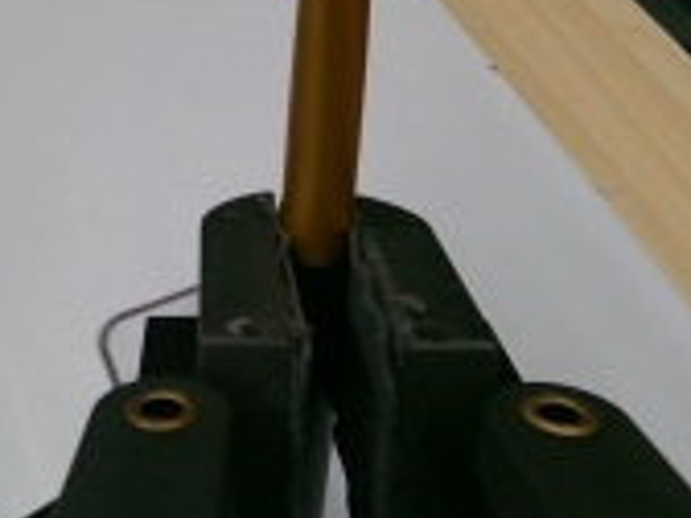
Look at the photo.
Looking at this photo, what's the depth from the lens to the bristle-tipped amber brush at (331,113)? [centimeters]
9.2 cm
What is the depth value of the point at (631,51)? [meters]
0.435 m
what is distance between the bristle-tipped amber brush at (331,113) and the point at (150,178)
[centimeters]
27.6 cm
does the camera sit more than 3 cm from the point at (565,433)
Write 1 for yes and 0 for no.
1
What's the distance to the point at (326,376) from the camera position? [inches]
3.8 in
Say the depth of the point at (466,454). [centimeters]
7.8 cm
